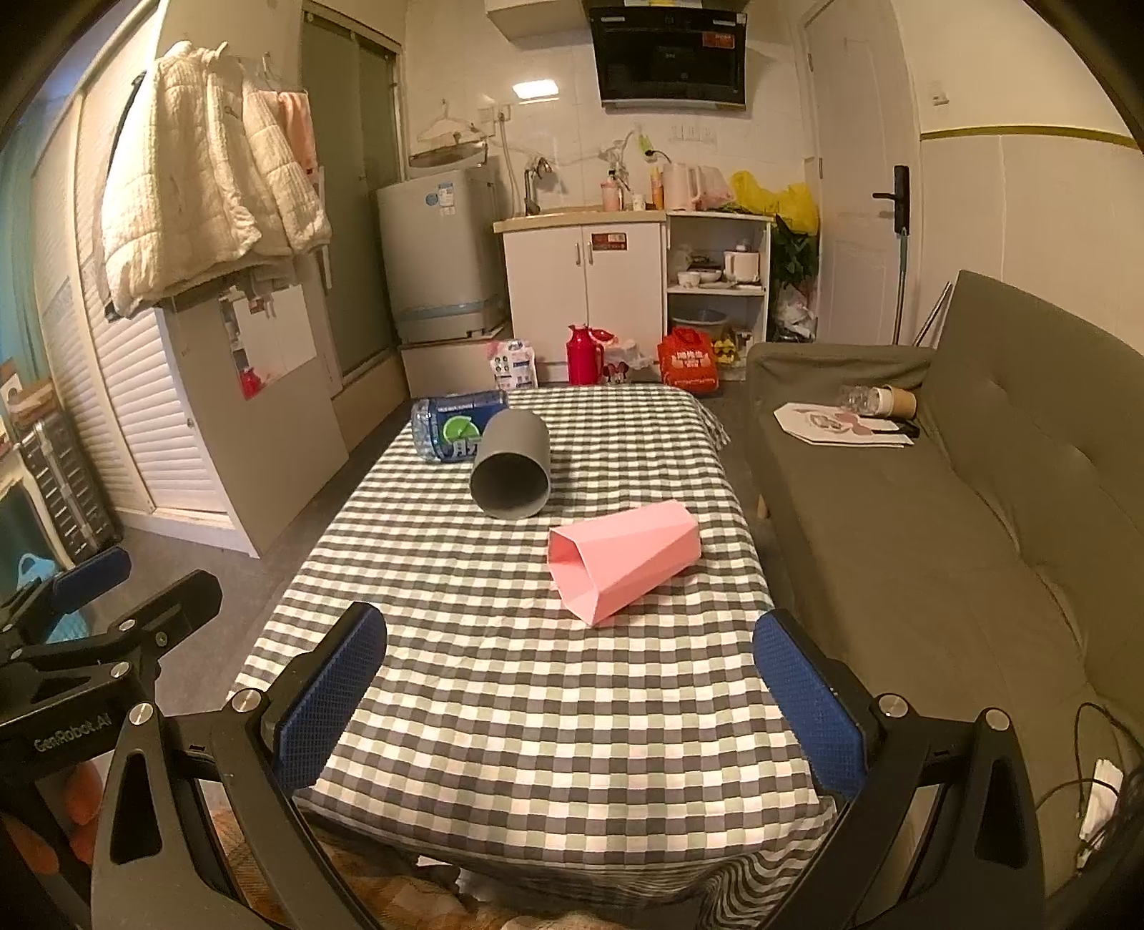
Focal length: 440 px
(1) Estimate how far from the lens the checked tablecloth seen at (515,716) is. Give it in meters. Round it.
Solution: 0.24 m
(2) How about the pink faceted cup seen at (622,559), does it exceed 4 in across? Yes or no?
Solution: no
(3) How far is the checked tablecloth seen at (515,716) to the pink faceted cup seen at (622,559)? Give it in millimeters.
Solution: 119 mm
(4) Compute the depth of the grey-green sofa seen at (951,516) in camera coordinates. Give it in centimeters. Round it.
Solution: 61 cm
